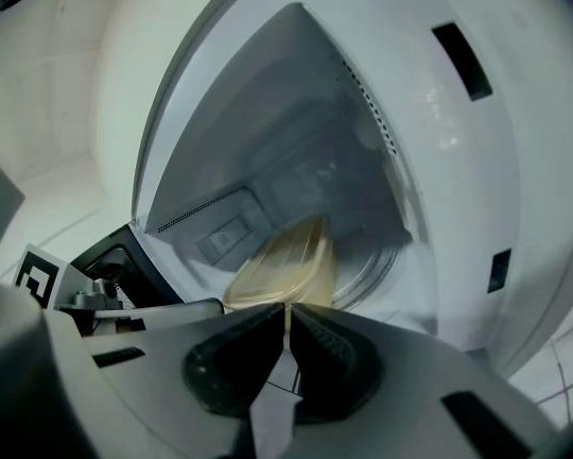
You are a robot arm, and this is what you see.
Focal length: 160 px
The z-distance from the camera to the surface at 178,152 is 8.6 centimeters.
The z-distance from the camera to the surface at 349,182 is 29.5 centimeters.
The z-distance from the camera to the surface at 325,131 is 26.8 centimeters.
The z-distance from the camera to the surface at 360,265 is 16.4 centimeters.
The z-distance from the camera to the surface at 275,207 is 40.5 centimeters.
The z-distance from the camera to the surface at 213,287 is 25.7 centimeters.
